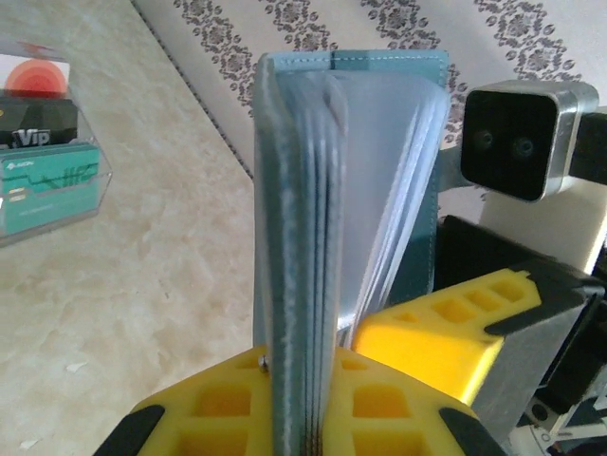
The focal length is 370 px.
is the spot at 423,436 behind the spot at 469,165 depth-wise
Nope.

Which lies at a shorter distance from the camera: the spot at 480,293 or the spot at 141,352? Tell me briefly.
Looks like the spot at 480,293.

Answer this for the image: the spot at 502,288 closer to the camera than the spot at 548,26?
Yep.

Find the depth of the spot at 60,243. Tell me briefly.
Approximately 30.3 cm.

